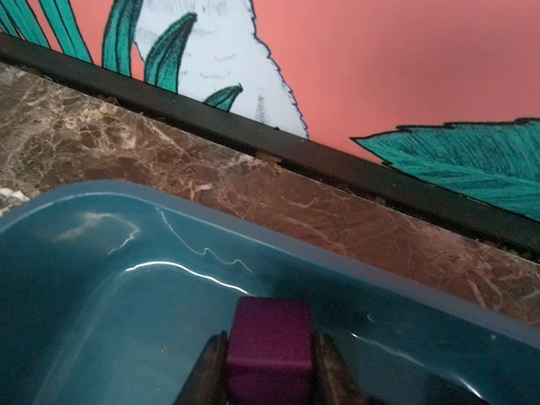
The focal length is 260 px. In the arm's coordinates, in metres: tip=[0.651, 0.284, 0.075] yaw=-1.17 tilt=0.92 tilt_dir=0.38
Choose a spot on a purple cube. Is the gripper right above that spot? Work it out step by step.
Purple cube: at (269, 361)
Going straight down, the gripper lands at: (266, 350)
Error right in the image ≈ 0.000 m
Error up in the image ≈ -0.002 m
Image right, in the arm's axes = (cos(yaw), sin(yaw)) = (cos(-1.17), sin(-1.17)) = (0.390, -0.921)
Image up, in the arm's axes = (-sin(yaw), cos(yaw)) = (0.921, 0.390)
Move = error right × image right + error up × image up = 0.000 × (0.390, -0.921) + (-0.002) × (0.921, 0.390) = (-0.002, -0.001) m
Target = tip + move = (0.651, 0.284) + (-0.002, -0.001) = (0.649, 0.283) m
Distance to move = √((-0.002)² + (-0.001)²) = 0.002 m
Lined up (within 0.02 m)? 0.002 < 0.02, so yes
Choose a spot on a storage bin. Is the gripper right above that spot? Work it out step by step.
Storage bin: at (59, 284)
Going straight down, the gripper lands at: (266, 350)
Error right in the image ≈ -0.093 m
Error up in the image ≈ 0.023 m
Image right, in the arm's axes = (cos(yaw), sin(yaw)) = (cos(-1.17), sin(-1.17)) = (0.390, -0.921)
Image up, in the arm's axes = (-sin(yaw), cos(yaw)) = (0.921, 0.390)
Move = error right × image right + error up × image up = -0.093 × (0.390, -0.921) + 0.023 × (0.921, 0.390) = (-0.015, 0.095) m
Target = tip + move = (0.651, 0.284) + (-0.015, 0.095) = (0.636, 0.379) m
Distance to move = √((-0.015)² + 0.095²) = 0.096 m
Lined up (within 0.02 m)? 0.096 ≥ 0.02, so no
